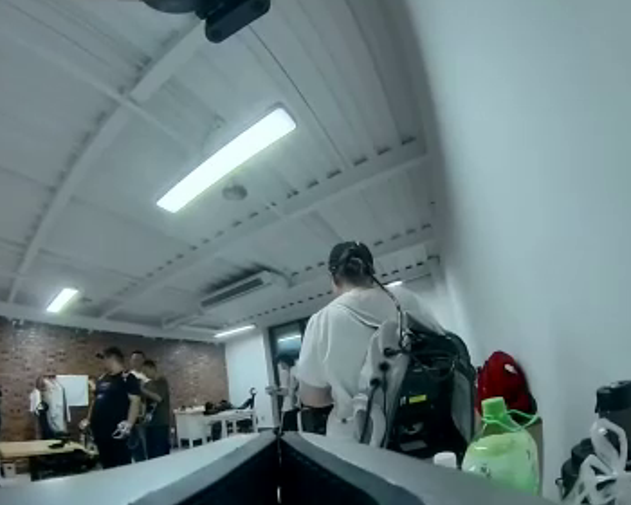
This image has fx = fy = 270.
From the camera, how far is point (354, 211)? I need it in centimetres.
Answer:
318.4 centimetres.
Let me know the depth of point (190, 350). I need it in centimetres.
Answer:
454.4 centimetres.
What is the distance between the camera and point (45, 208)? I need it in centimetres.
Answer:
187.9 centimetres.
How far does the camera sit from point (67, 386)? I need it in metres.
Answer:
2.701 metres.
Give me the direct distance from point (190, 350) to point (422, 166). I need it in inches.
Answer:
186.0 inches.
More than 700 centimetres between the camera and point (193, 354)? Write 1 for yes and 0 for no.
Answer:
0
